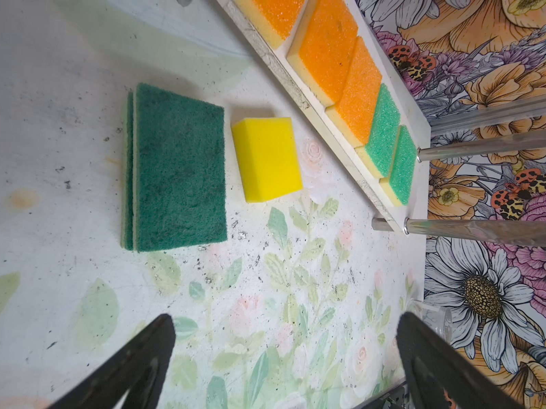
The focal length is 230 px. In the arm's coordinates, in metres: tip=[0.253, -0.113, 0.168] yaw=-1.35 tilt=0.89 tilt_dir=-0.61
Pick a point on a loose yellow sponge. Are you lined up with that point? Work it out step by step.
Loose yellow sponge: pixel (267, 159)
Spot straight below the gripper: (166, 268)
Error right in the picture ≈ 0.091 m
Error up in the picture ≈ 0.104 m
Picture right, in the arm's axes = (cos(yaw), sin(yaw)) = (cos(-1.35), sin(-1.35)) = (0.219, -0.976)
Picture up, in the arm's axes = (-sin(yaw), cos(yaw)) = (0.976, 0.219)
Move = error right · picture right + error up · picture up = 0.091 · (0.219, -0.976) + 0.104 · (0.976, 0.219) = (0.121, -0.066) m
Goal = tip + move = (0.253, -0.113) + (0.121, -0.066) = (0.374, -0.179) m
Distance to move = √(0.121² + (-0.066)²) = 0.138 m
Lined up (within 0.02 m)? 0.138 ≥ 0.02, so no
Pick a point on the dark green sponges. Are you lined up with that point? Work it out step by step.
Dark green sponges: pixel (180, 166)
Spot straight below the gripper: (166, 268)
Error right in the picture ≈ -0.005 m, ignoring height (the point only appears right of the landing spot because of the viewpoint)
Error up in the picture ≈ 0.081 m
Picture right, in the arm's axes = (cos(yaw), sin(yaw)) = (cos(-1.35), sin(-1.35)) = (0.219, -0.976)
Picture up, in the arm's axes = (-sin(yaw), cos(yaw)) = (0.976, 0.219)
Move = error right · picture right + error up · picture up = -0.005 · (0.219, -0.976) + 0.081 · (0.976, 0.219) = (0.078, 0.023) m
Goal = tip + move = (0.253, -0.113) + (0.078, 0.023) = (0.331, -0.090) m
Distance to move = √(0.078² + 0.023²) = 0.081 m
Lined up (within 0.02 m)? 0.081 ≥ 0.02, so no
